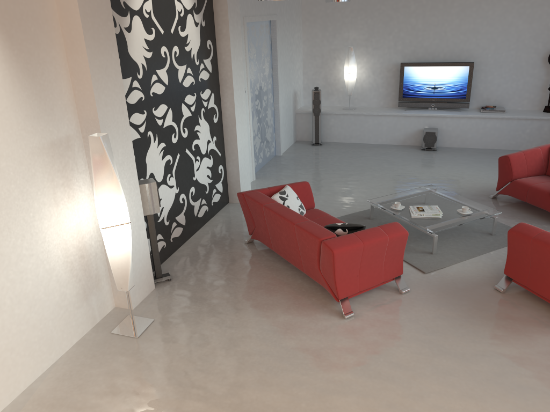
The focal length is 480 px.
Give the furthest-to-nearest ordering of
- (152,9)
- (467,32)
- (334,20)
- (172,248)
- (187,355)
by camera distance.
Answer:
1. (334,20)
2. (467,32)
3. (172,248)
4. (152,9)
5. (187,355)

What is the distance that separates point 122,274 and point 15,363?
39.5 inches

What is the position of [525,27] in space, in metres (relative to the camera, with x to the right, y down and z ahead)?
(4.60, -3.29, 8.76)

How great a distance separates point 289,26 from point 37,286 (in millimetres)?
7139

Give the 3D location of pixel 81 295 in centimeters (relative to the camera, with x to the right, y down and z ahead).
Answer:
(-169, 78, 417)

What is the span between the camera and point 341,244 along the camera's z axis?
163 inches

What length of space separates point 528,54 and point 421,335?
23.5ft

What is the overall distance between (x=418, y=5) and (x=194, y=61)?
550 cm

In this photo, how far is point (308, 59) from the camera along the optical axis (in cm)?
1020

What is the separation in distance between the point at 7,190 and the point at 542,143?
884cm

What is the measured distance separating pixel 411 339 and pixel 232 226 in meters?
2.98

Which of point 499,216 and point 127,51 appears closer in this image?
point 127,51

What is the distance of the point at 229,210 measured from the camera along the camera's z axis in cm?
680

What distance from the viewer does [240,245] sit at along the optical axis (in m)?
5.76

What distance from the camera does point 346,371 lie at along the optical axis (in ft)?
12.1

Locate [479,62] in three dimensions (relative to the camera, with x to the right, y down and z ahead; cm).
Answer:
(395, -278, 920)

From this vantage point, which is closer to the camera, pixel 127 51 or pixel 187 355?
pixel 187 355

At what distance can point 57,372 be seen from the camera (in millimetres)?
3808

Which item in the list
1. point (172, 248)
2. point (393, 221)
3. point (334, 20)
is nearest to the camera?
point (172, 248)

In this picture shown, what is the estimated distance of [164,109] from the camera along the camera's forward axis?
5.19 meters

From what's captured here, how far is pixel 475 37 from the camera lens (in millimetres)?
9065

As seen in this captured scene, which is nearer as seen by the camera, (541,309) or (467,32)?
(541,309)

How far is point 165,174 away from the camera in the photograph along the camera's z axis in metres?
5.31
